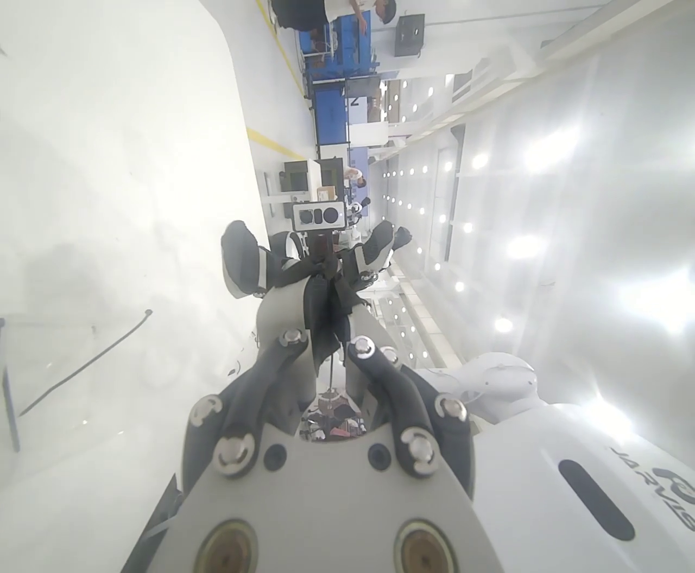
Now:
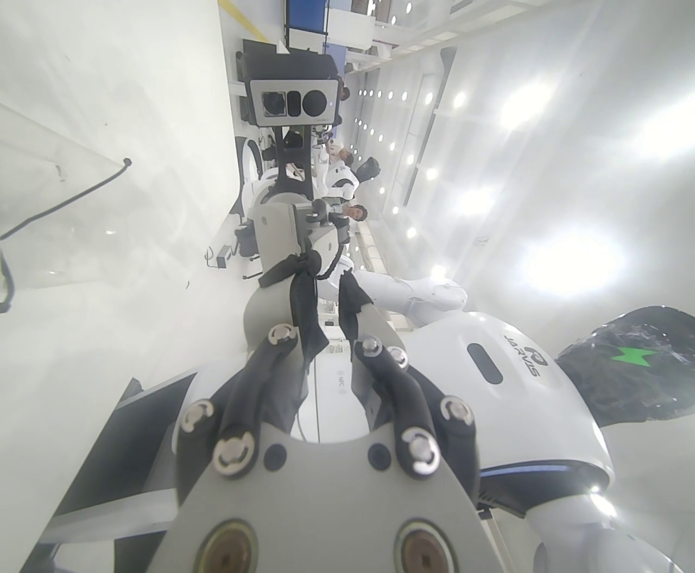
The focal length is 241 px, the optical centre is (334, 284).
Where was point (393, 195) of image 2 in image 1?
[432, 253]
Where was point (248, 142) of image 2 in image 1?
[290, 234]
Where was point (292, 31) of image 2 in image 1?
[322, 147]
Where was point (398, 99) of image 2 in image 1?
[419, 172]
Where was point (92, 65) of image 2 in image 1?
[138, 239]
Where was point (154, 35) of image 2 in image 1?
[195, 198]
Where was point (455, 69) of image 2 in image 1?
[468, 140]
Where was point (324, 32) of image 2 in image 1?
[347, 142]
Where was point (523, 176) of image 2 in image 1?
[574, 213]
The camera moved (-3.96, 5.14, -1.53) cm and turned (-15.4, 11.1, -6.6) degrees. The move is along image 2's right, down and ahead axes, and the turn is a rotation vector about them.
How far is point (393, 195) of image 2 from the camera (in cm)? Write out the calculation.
In image 1: (432, 253)
Lens distortion: small
Without the rotation = (432, 253) rotated by (15.4, -11.1, 6.6) degrees = (392, 196)
Parallax in x = 392 - 393 = -1 px, too small to triangulate
Estimated depth ≈ 615.7 cm
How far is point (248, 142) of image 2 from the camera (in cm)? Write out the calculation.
In image 1: (290, 234)
Lens distortion: small
Without the rotation = (290, 234) rotated by (15.4, -11.1, 6.6) degrees = (243, 146)
Parallax in x = 243 - 248 = -5 px, too small to triangulate
Estimated depth ≈ 207.5 cm
